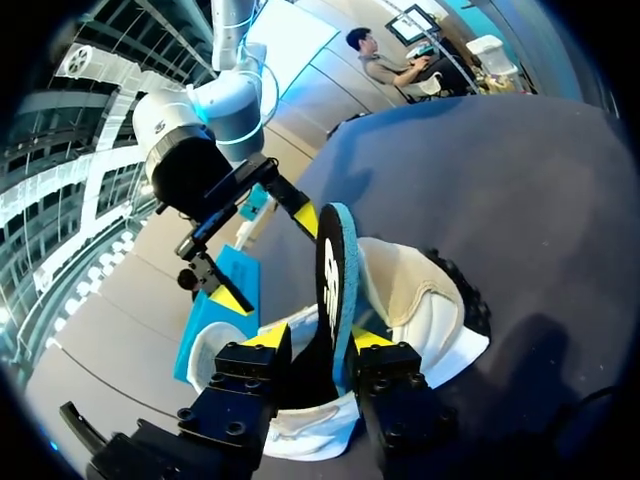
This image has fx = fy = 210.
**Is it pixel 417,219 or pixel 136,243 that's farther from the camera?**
Pixel 136,243

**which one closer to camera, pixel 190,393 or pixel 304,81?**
Pixel 190,393

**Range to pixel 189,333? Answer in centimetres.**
57.4 centimeters

